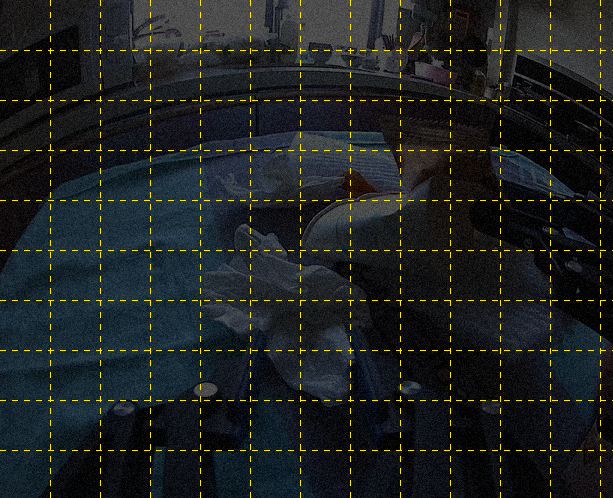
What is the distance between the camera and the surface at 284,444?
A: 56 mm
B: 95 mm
B
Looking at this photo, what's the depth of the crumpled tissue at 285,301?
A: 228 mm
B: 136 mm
B
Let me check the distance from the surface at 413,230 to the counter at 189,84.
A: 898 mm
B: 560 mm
B
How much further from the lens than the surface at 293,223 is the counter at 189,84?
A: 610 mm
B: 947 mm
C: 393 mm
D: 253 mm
D
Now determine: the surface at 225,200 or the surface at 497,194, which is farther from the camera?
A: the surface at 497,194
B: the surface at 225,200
B
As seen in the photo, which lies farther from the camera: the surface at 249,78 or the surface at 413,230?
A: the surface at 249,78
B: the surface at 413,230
A
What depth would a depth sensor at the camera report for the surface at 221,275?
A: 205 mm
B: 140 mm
B
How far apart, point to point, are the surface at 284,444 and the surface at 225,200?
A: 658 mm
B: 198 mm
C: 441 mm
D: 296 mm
B
